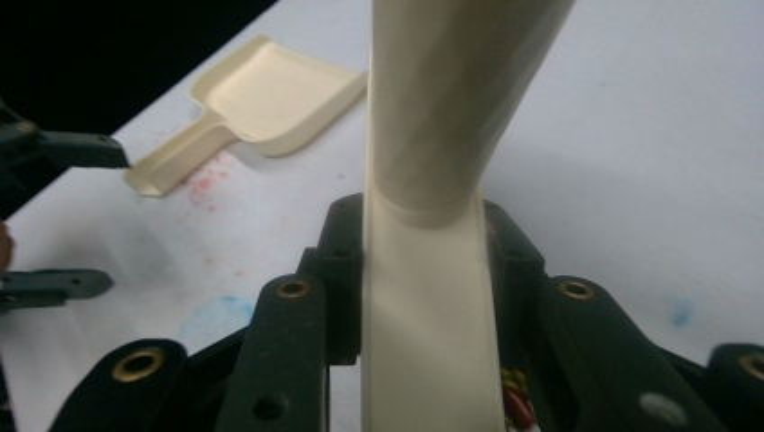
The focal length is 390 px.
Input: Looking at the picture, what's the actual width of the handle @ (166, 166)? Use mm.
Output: roughly 28 mm
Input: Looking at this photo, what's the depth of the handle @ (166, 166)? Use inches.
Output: The depth is 11.5 in.
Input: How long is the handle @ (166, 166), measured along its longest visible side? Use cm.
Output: My estimate is 8.3 cm.
